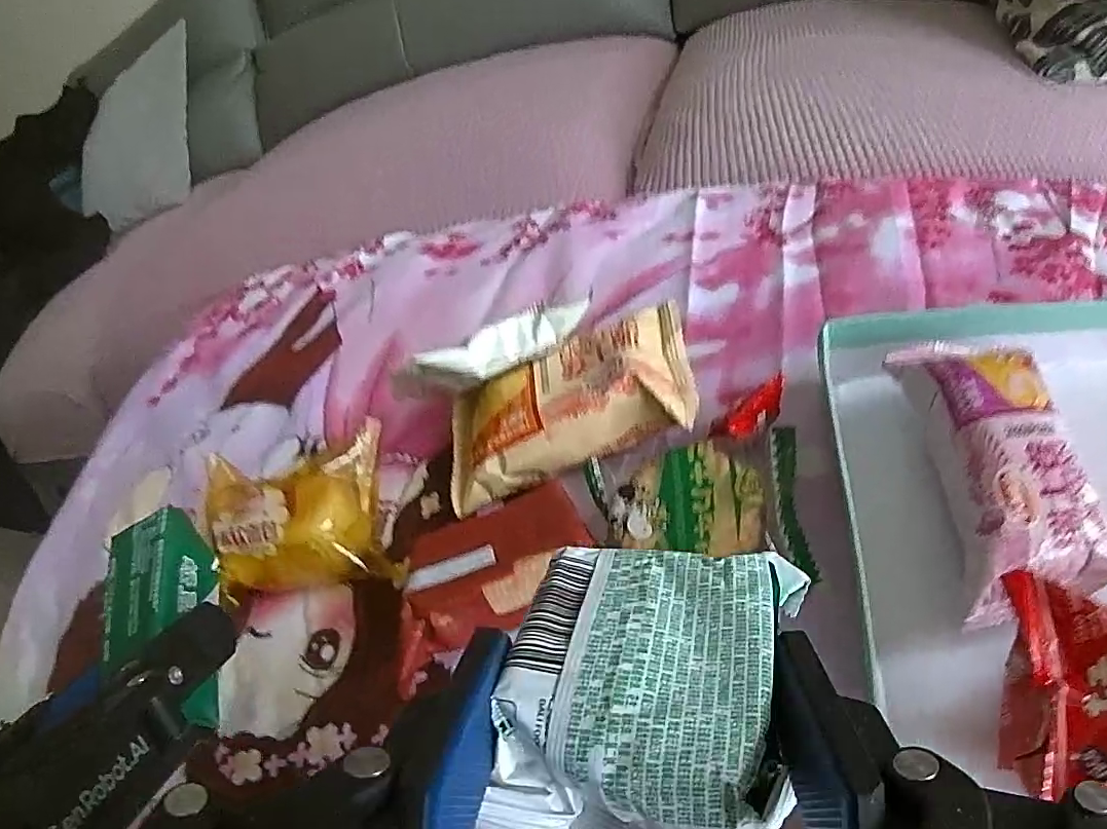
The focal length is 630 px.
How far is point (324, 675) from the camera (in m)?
0.22
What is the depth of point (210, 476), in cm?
24.4
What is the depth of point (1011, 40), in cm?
39.4
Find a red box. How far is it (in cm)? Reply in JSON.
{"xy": [488, 562], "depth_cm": 19.1}
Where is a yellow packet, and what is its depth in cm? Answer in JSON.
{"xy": [293, 523], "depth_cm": 21.4}
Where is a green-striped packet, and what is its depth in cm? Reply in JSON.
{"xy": [705, 500], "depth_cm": 20.0}
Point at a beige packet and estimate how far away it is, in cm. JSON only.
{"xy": [572, 409], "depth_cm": 22.2}
